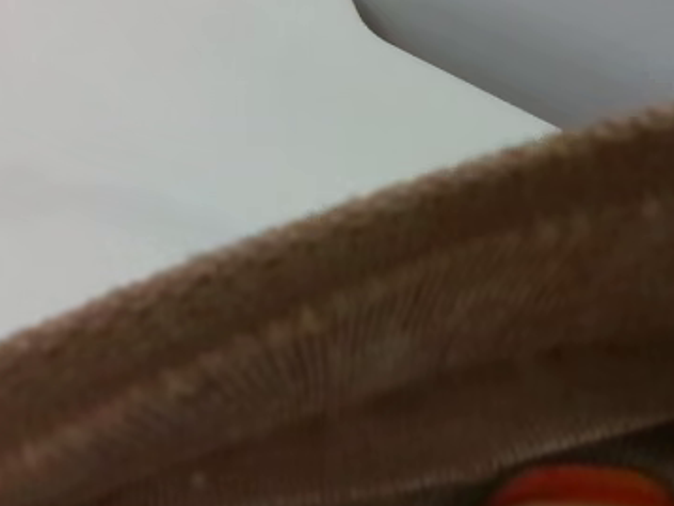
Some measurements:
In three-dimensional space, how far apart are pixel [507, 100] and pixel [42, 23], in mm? 202 mm
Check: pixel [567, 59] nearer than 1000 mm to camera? Yes
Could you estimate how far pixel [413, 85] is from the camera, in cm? 44 cm
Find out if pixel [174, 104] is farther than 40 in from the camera No
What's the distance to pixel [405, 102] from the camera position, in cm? 44 cm
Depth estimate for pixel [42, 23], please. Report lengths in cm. 49 cm
